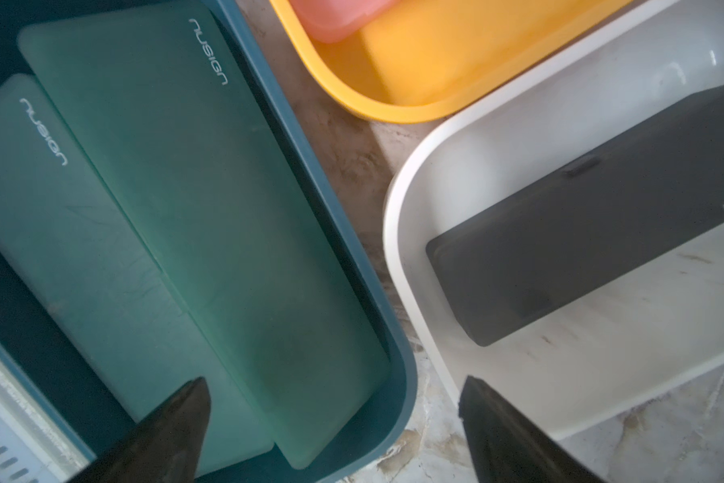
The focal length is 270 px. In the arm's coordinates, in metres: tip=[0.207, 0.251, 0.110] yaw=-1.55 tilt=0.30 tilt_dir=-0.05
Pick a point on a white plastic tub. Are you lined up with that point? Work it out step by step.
White plastic tub: pixel (499, 137)
Where the gripper would land: (336, 331)
Gap right in the picture ≈ 0.105 m
Gap up in the picture ≈ 0.098 m
Picture right, in the arm's axes = (cos(yaw), sin(yaw)) = (cos(-1.55), sin(-1.55)) = (0.021, -1.000)
Picture up, in the arm's axes = (-sin(yaw), cos(yaw)) = (1.000, 0.021)
Move = gap right × picture right + gap up × picture up = 0.105 × (0.021, -1.000) + 0.098 × (1.000, 0.021) = (0.100, -0.103) m
Target = tip + move = (0.207, 0.251) + (0.100, -0.103) = (0.307, 0.148) m
Length of the move = √(0.100² + (-0.103)²) = 0.144 m
Lined up (within 0.02 m)? 0.144 ≥ 0.02, so no
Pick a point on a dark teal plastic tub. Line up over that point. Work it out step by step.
Dark teal plastic tub: pixel (328, 209)
Where the gripper would land: (336, 331)
Gap right in the picture ≈ -0.004 m
Gap up in the picture ≈ 0.059 m
Picture right, in the arm's axes = (cos(yaw), sin(yaw)) = (cos(-1.55), sin(-1.55)) = (0.021, -1.000)
Picture up, in the arm's axes = (-sin(yaw), cos(yaw)) = (1.000, 0.021)
Move = gap right × picture right + gap up × picture up = -0.004 × (0.021, -1.000) + 0.059 × (1.000, 0.021) = (0.059, 0.005) m
Target = tip + move = (0.207, 0.251) + (0.059, 0.005) = (0.266, 0.256) m
Length of the move = √(0.059² + 0.005²) = 0.059 m
Lined up before moving (within 0.02 m)? 0.059 ≥ 0.02, so no
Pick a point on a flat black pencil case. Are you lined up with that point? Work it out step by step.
Flat black pencil case: pixel (582, 234)
Where the gripper would land: (336, 331)
Gap right in the picture ≈ 0.146 m
Gap up in the picture ≈ 0.043 m
Picture right, in the arm's axes = (cos(yaw), sin(yaw)) = (cos(-1.55), sin(-1.55)) = (0.021, -1.000)
Picture up, in the arm's axes = (-sin(yaw), cos(yaw)) = (1.000, 0.021)
Move = gap right × picture right + gap up × picture up = 0.146 × (0.021, -1.000) + 0.043 × (1.000, 0.021) = (0.046, -0.145) m
Target = tip + move = (0.207, 0.251) + (0.046, -0.145) = (0.253, 0.106) m
Length of the move = √(0.046² + (-0.145)²) = 0.152 m
Lined up (within 0.02 m)? 0.152 ≥ 0.02, so no
